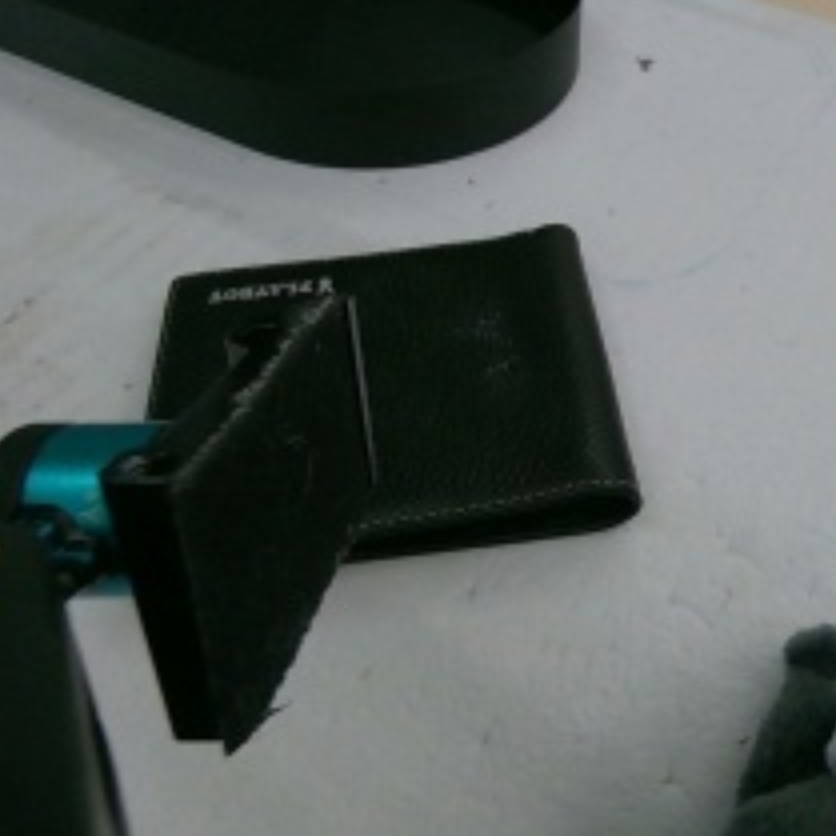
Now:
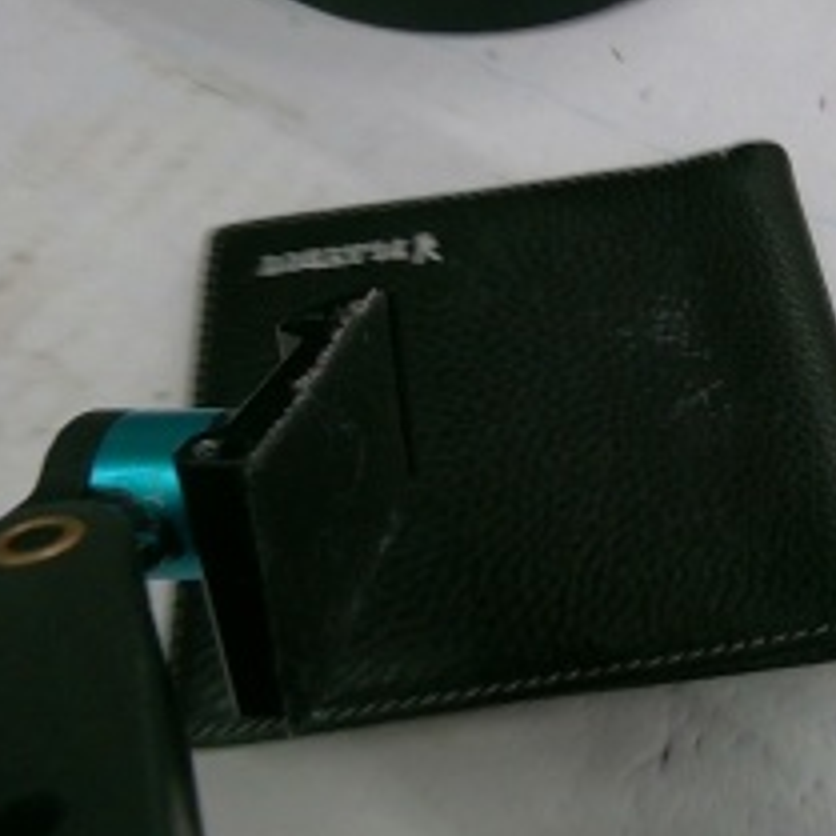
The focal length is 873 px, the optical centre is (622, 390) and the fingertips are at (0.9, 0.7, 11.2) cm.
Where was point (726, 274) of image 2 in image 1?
[526, 298]
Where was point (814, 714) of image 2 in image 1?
[575, 566]
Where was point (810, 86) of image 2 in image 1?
[603, 201]
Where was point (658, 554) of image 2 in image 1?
[465, 452]
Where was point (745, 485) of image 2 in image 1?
[527, 412]
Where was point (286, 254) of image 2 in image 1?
[228, 289]
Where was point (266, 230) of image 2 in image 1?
[213, 276]
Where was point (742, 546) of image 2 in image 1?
[521, 445]
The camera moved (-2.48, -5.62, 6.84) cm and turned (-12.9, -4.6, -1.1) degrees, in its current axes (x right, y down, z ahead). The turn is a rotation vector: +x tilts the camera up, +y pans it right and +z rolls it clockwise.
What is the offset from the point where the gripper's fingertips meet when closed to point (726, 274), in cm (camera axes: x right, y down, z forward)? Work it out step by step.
Same point in image 1: (526, 298)
Lens distortion: small
Corrected for the turn = (526, 298) rotated by (12.9, 4.6, 1.1) degrees = (597, 91)
Disparity in y = 91 - 274 = -183 px
Pixels from centre = 91 - 390 = -299 px
Depth = (focal length · move down - pixels from centre · move ahead) / disparity = (873 · (-5.62) - (-299) · 6.84) / (-183) = (-4906.26 - (-2045.16)) / (-183) = -2861.1 / (-183) = 15.6 cm
Right of the camera = (x - centre x) · depth / focal length = (726 - 622) · 15.6 / 873 = 1.9 cm
Down from the camera = (y - centre y) · depth / focal length = (274 - 390) · 15.6 / 873 = -2.1 cm
Offset = (right, down, depth) - fingertips = (1.9, -2.1, 15.6) - (0.9, 0.7, 11.2) = (1.0, -2.8, 4.4) cm
If I closed now, would that point be between the fingertips? no
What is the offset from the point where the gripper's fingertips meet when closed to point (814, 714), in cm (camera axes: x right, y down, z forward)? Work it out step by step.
Same point in image 1: (575, 566)
Lens distortion: small
Corrected for the turn = (575, 566) rotated by (12.9, 4.6, 1.1) degrees = (644, 367)
Disparity in y = 367 - 714 = -347 px
Pixels from centre = 367 - 390 = -23 px
Depth = (focal length · move down - pixels from centre · move ahead) / disparity = (873 · (-5.62) - (-23) · 6.84) / (-347) = (-4906.26 - (-157.32)) / (-347) = -4748.94 / (-347) = 13.7 cm
Right of the camera = (x - centre x) · depth / focal length = (814 - 622) · 13.7 / 873 = 3.0 cm
Down from the camera = (y - centre y) · depth / focal length = (714 - 390) · 13.7 / 873 = 5.1 cm
Offset = (right, down, depth) - fingertips = (3.0, 5.1, 13.7) - (0.9, 0.7, 11.2) = (2.1, 4.4, 2.5) cm
If I closed now, would that point be between the fingertips? no
